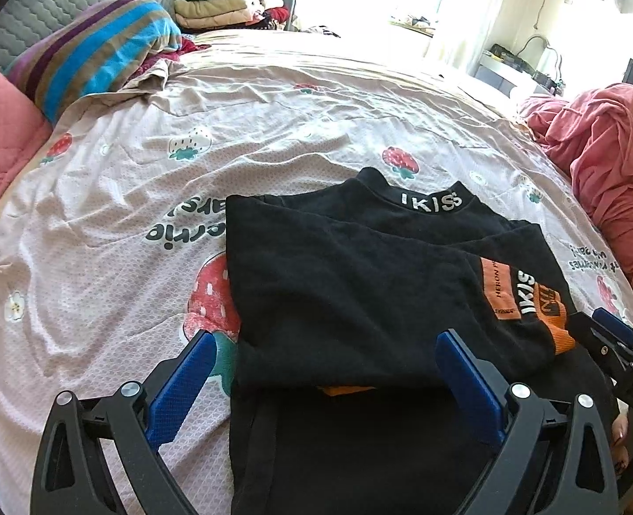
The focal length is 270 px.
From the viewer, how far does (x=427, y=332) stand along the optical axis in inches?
6.81

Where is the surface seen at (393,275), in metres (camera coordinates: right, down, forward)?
(0.059, 0.014, 0.202)

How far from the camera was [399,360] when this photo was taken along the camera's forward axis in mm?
149

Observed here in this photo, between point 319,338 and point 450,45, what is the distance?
3039 millimetres

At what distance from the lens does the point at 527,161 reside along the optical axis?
45.7 cm

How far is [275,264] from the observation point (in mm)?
186

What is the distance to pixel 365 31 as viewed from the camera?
1.858 meters

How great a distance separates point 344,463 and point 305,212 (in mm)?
200

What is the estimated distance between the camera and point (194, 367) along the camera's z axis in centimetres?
9.0

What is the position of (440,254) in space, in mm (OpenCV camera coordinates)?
(115, -3, 233)

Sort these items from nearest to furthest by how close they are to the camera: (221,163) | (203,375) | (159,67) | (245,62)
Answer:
(203,375) < (221,163) < (159,67) < (245,62)

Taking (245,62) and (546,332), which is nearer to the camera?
(546,332)

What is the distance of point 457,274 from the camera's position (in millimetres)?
219

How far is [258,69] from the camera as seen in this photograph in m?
0.464

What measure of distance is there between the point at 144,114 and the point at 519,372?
57.7 cm

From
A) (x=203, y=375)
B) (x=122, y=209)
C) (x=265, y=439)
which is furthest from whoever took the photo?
(x=122, y=209)

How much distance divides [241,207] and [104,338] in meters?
0.152

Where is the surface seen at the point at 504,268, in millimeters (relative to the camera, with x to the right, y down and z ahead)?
(198, 12, 237)

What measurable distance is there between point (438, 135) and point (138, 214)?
48.8cm

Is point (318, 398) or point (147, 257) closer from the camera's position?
point (318, 398)

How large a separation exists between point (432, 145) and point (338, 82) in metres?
0.264

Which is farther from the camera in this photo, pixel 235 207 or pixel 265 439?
pixel 235 207

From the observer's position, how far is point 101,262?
0.601ft
